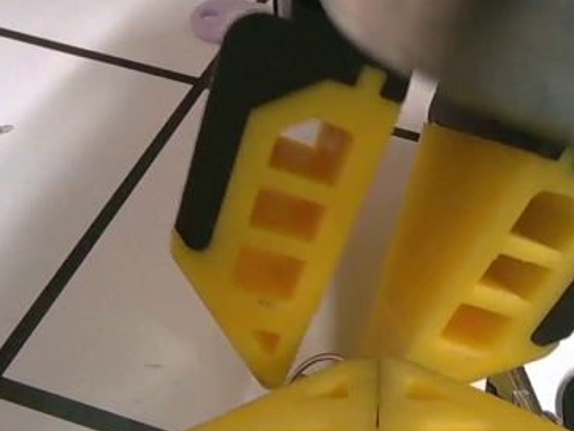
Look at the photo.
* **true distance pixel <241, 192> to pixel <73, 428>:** 2.6 in.
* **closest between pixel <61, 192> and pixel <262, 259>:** Pixel <262, 259>.
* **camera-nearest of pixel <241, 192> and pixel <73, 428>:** Pixel <241, 192>.
